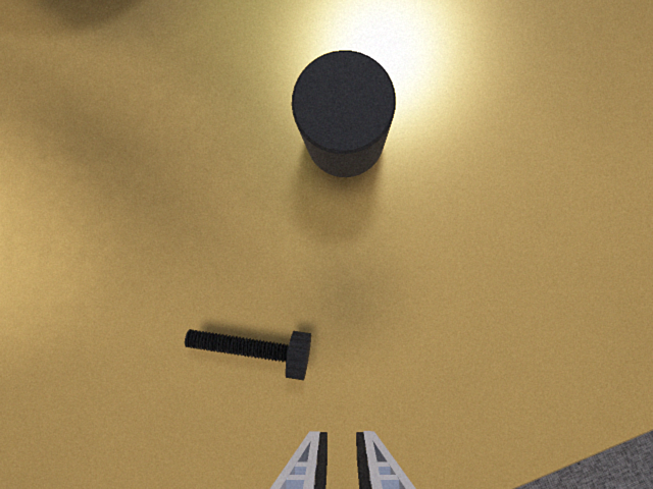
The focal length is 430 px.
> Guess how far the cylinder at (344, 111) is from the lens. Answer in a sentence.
That's 176 mm.
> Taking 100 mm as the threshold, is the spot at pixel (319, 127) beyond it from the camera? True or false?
true
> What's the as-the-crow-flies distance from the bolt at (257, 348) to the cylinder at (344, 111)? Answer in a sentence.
It's about 125 mm.
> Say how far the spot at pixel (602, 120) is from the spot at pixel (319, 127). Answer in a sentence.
It comes to 159 mm.
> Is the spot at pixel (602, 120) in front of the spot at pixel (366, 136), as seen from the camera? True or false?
false
